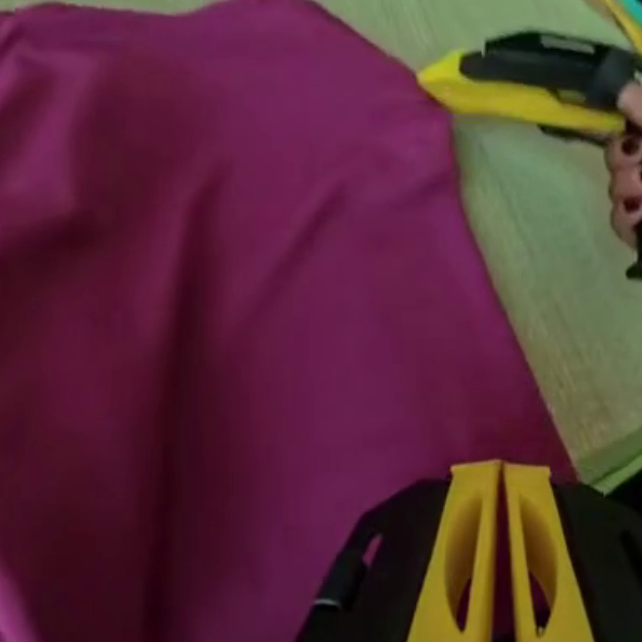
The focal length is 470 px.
Operator: Which has the lower depth value, the surface at <380, 129> or the surface at <363, 626>?
Robot: The surface at <363, 626>
Operator: What is the distance between the surface at <412, 570> and the surface at <371, 159>, measured point to point?
Robot: 226 millimetres
Operator: From this vantage point, how far off is the surface at <371, 159>?
Robot: 261 millimetres
Operator: how far is it the surface at <363, 626> to the surface at <624, 413>
Robot: 328 millimetres
Operator: How far from the camera would you say the surface at <229, 199> is?
Robot: 216 millimetres
